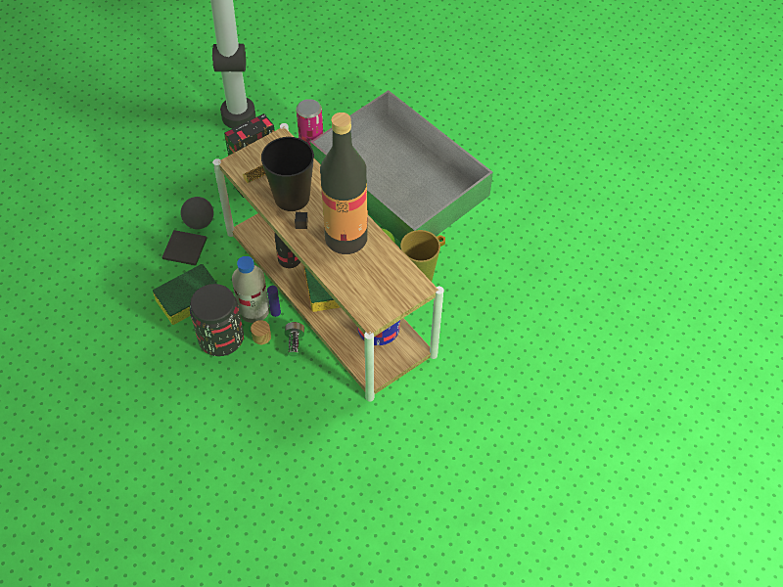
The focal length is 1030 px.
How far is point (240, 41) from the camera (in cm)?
242.2
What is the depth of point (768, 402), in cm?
190.4
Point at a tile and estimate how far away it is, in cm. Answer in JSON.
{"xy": [184, 248], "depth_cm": 207.7}
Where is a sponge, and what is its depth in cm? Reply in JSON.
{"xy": [181, 293], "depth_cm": 198.1}
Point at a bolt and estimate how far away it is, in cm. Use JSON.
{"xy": [294, 337], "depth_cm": 193.9}
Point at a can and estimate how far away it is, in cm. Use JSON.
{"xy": [309, 119], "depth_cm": 211.8}
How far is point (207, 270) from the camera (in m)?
2.011
